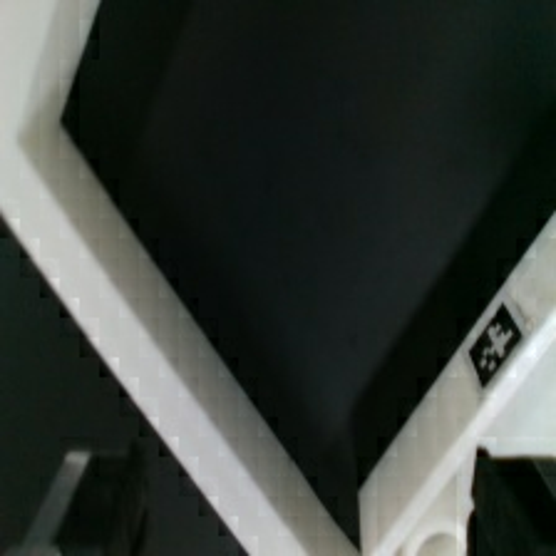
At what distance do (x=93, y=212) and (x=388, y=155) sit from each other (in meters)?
0.138

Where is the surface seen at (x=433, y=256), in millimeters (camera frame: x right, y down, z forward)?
(71, -4, 185)

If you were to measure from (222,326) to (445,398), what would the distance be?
111mm

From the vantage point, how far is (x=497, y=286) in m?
0.184

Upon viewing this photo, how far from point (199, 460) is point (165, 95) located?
9.7 cm

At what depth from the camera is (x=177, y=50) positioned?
18.0cm

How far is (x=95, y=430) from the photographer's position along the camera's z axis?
225 mm

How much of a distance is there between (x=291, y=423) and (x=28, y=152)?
0.469 feet

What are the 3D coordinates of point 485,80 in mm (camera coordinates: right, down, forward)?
(87, -46, 168)

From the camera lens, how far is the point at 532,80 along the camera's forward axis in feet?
0.544

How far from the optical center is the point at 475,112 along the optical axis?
17.1cm

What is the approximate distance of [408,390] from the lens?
0.654 ft

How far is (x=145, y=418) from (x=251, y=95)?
11.8 centimetres

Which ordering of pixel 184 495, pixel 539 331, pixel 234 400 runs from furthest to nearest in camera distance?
1. pixel 184 495
2. pixel 234 400
3. pixel 539 331

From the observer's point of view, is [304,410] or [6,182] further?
[304,410]

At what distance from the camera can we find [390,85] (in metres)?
0.173

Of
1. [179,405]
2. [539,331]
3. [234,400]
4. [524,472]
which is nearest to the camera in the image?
[524,472]

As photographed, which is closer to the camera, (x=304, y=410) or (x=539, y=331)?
(x=539, y=331)

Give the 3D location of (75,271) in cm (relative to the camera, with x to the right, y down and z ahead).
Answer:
(-9.1, 0.0, 17.4)

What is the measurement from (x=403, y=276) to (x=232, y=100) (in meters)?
0.094

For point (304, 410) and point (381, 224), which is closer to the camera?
point (381, 224)

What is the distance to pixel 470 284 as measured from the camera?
18.5cm

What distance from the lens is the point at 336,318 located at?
0.645ft
